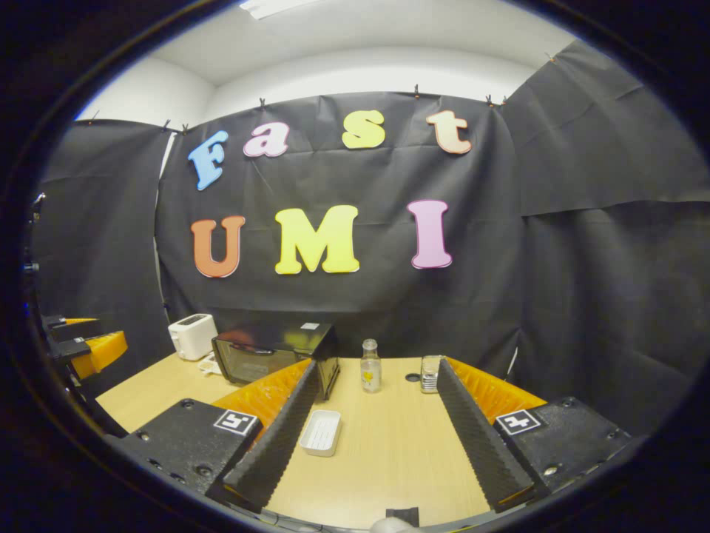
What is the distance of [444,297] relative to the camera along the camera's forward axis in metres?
0.873

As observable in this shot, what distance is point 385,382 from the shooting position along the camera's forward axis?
0.641 m

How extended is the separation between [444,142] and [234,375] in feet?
4.238

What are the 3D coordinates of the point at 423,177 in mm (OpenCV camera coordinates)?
(276, -420, 878)

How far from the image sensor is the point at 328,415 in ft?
1.508

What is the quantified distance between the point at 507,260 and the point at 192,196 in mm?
1484

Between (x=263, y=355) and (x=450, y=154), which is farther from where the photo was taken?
(x=450, y=154)

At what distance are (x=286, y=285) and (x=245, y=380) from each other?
0.482 metres

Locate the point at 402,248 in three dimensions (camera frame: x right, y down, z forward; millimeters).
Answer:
(184, -80, 895)

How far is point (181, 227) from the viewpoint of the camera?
0.915 meters

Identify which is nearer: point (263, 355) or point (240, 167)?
point (263, 355)

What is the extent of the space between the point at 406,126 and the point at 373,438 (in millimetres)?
1271

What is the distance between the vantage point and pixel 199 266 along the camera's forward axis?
948 millimetres

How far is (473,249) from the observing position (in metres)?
0.848

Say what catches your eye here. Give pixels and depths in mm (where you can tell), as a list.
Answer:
- table (391,451)
- white tray (322,431): 403 mm
- oven (273,350): 544 mm
- small dish (206,363): 703 mm

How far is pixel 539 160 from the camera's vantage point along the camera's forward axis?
0.607m

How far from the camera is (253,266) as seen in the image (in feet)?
3.144
